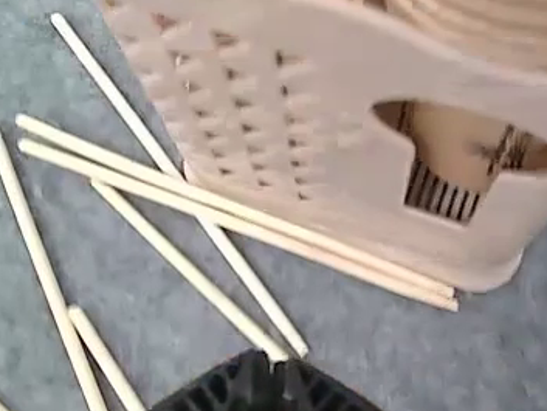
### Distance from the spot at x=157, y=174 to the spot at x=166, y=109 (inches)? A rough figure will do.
3 in.

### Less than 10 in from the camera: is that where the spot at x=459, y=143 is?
Yes.

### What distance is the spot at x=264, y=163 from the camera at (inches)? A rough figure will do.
9 in.

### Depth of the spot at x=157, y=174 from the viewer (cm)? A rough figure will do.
30 cm.

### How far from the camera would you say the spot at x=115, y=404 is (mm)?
268 mm.

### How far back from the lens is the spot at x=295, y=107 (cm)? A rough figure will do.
19 cm.

